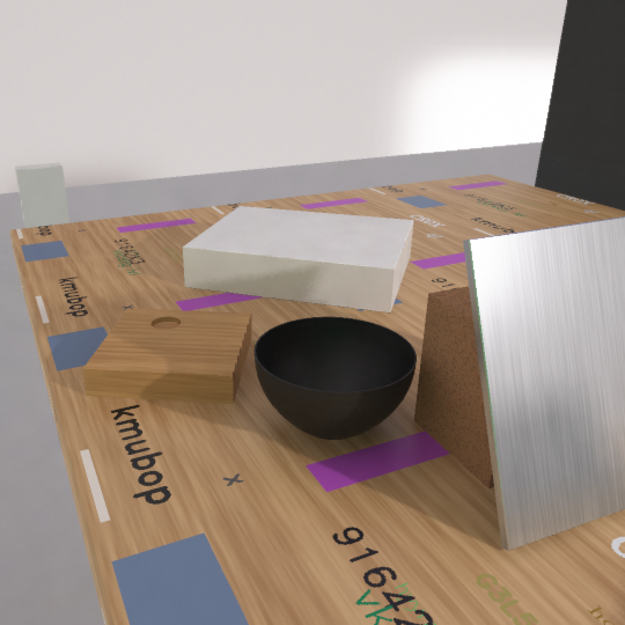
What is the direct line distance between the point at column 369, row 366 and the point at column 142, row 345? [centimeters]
15.2 centimeters

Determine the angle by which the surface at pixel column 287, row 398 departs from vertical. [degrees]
10 degrees

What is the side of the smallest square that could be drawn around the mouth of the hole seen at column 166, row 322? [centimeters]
2.2 centimeters

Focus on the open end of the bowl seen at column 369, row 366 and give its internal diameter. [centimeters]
9.0 centimeters

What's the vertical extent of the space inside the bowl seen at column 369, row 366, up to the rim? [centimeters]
4.6 centimeters

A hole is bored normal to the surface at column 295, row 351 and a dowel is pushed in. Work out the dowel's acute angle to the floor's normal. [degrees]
68 degrees

